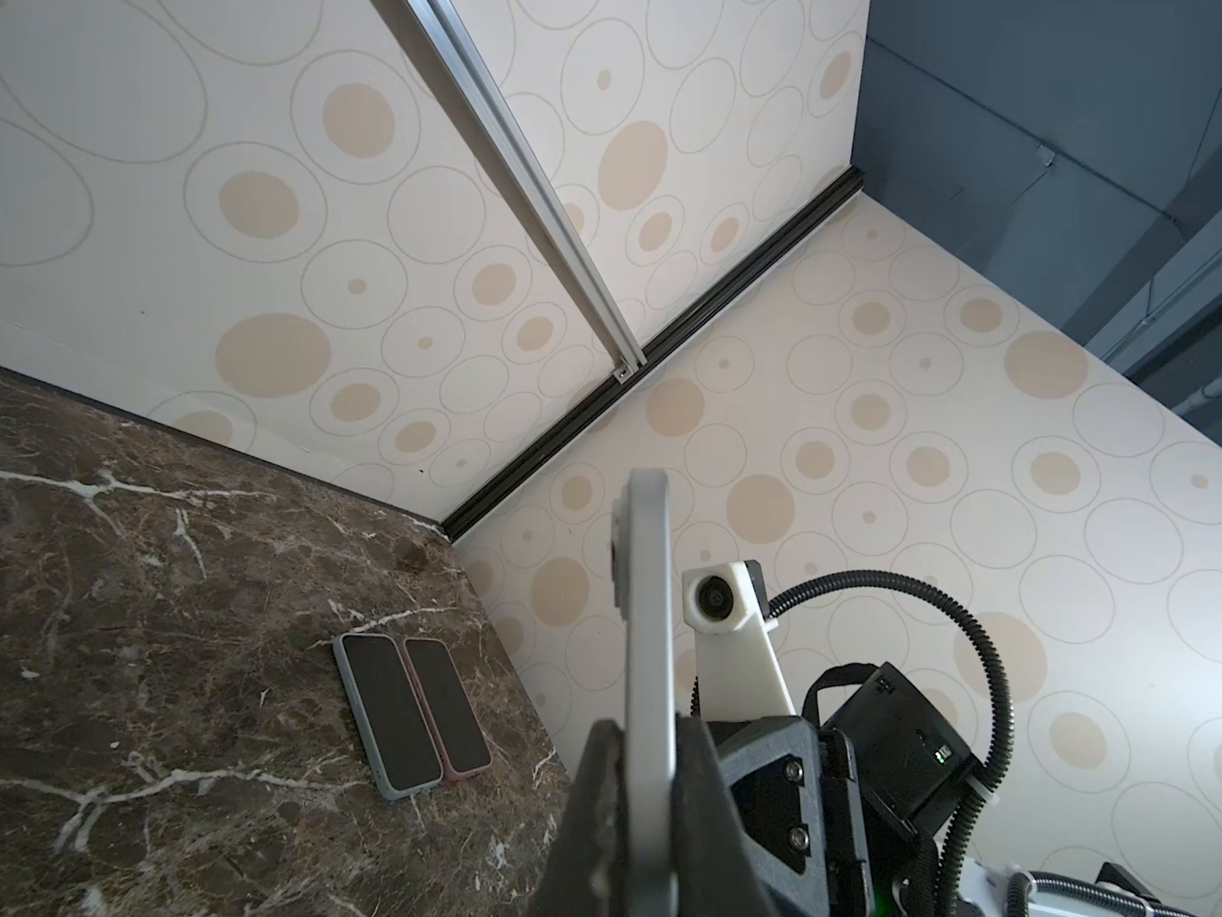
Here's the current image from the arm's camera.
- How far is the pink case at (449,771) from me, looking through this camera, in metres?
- Around 0.506 metres
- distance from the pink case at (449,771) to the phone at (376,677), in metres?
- Around 0.110 metres
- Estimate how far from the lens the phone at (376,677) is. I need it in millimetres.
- Around 501 millimetres
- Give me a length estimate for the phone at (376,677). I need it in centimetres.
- Around 14.8 centimetres
